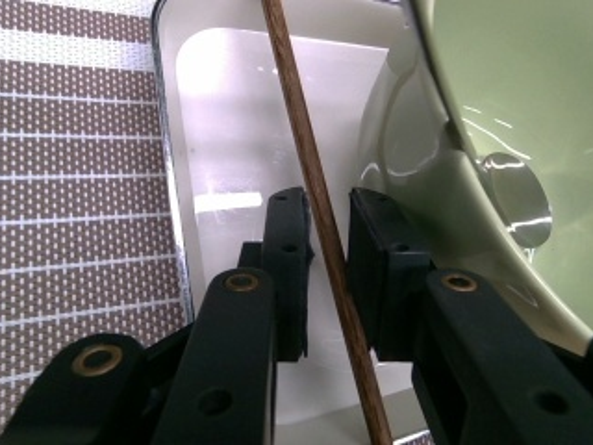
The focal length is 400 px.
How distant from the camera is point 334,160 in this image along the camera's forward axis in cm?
14.3

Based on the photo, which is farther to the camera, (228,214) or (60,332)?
(228,214)

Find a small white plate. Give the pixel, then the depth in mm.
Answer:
(223, 119), 132 mm

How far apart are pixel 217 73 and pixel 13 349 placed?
0.327 feet

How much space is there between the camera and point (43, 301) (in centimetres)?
9.9

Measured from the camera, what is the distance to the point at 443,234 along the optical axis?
0.078m

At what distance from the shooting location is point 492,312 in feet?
0.203

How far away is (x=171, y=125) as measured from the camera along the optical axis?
0.389 feet

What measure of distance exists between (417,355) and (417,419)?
0.208ft

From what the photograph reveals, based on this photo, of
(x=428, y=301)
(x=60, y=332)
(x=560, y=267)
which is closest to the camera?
(x=428, y=301)

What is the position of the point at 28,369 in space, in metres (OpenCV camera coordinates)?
(-0.062, 0.034, 0.092)

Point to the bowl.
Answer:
[575,112]

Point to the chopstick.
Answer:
(301, 139)

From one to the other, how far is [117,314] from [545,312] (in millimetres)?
97

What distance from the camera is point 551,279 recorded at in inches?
5.65

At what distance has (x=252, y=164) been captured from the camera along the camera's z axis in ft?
0.428

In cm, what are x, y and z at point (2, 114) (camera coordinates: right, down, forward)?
(-8.0, -3.0, 11.0)

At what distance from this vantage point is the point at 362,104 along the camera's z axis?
158 mm

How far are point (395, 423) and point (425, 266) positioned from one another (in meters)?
0.069

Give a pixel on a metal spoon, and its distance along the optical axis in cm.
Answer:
[516,190], 14.7 cm

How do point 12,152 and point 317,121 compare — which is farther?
point 317,121
